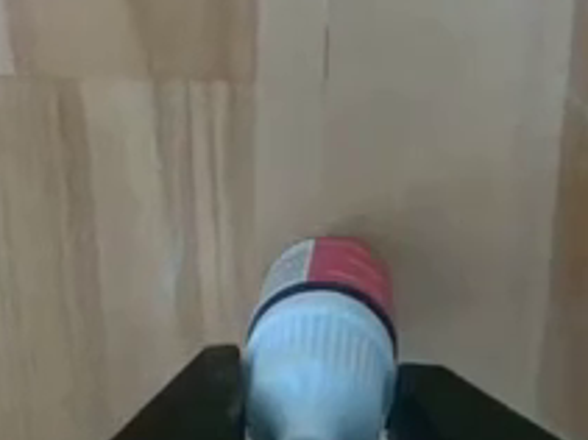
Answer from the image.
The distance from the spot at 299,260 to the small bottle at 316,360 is one inch.
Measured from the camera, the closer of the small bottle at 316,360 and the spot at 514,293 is the small bottle at 316,360.
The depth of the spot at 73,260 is five inches.
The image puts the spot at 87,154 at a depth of five inches.
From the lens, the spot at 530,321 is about five inches away.
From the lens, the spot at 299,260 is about five inches away.
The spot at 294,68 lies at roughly five inches from the camera.
